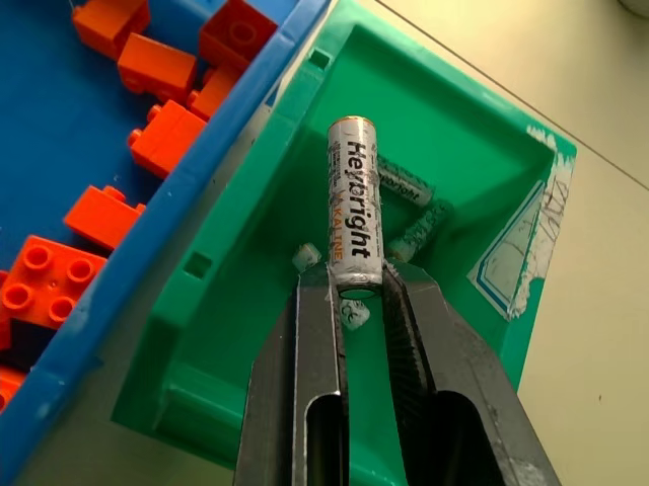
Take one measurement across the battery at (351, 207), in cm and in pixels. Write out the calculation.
Physical size ≈ 1.4 cm
Opposite edges: (330, 208), (380, 207)
Size in the image = √((380 − 330)² + (208 − 207)²) = 50 px
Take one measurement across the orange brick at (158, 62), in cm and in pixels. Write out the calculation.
Physical size ≈ 2.3 cm
Opposite edges: (147, 91), (166, 44)
Size in the image = √((166 − 147)² + (91 − 44)²) = 51 px
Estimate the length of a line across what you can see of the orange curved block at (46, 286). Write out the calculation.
Physical size ≈ 3.0 cm
Opposite edges: (29, 322), (67, 246)
Size in the image = √((67 − 29)² + (322 − 246)²) = 85 px
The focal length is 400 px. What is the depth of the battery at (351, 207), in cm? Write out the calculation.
Distance = focal length × physical size ÷ size in the image = 400 × 1.4 ÷ 50 = 11.2 cm
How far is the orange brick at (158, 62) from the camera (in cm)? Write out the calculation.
Distance = focal length × physical size ÷ size in the image = 400 × 2.3 ÷ 51 = 18.0 cm
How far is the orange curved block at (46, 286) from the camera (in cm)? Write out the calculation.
Distance = focal length × physical size ÷ size in the image = 400 × 3.0 ÷ 85 = 14.1 cm
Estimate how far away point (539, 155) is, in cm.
17.2
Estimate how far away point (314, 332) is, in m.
0.07
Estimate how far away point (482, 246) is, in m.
0.18
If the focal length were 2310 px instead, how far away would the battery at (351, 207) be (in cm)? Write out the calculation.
Distance = focal length × physical size ÷ size in the image = 2310 × 1.4 ÷ 50 = 64.7 cm
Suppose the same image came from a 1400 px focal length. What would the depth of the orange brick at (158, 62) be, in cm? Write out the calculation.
Distance = focal length × physical size ÷ size in the image = 1400 × 2.3 ÷ 51 = 63.1 cm
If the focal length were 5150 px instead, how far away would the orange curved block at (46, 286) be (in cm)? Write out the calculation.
Distance = focal length × physical size ÷ size in the image = 5150 × 3.0 ÷ 85 = 181.8 cm
